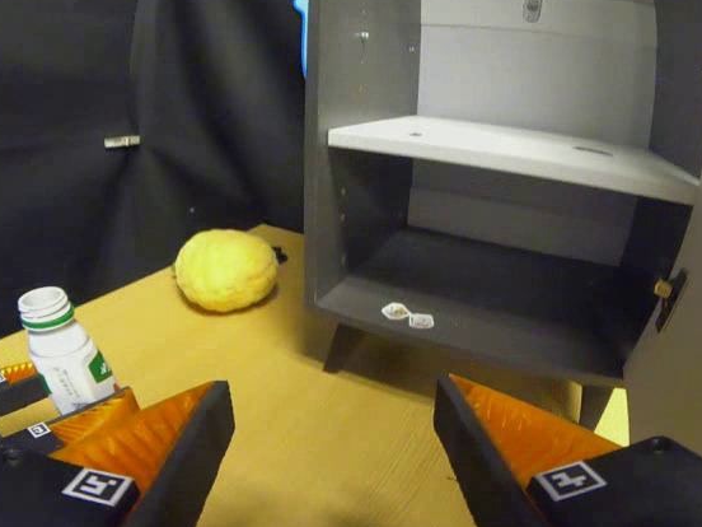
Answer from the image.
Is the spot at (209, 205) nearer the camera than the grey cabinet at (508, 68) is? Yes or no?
no

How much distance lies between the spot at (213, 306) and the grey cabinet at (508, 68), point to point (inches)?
approx. 22.6 inches

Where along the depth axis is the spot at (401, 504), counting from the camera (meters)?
approx. 0.341 meters

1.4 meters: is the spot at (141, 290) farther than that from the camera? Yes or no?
no

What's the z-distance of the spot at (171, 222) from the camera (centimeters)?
approx. 98.9 centimeters

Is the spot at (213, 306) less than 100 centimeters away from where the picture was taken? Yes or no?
yes

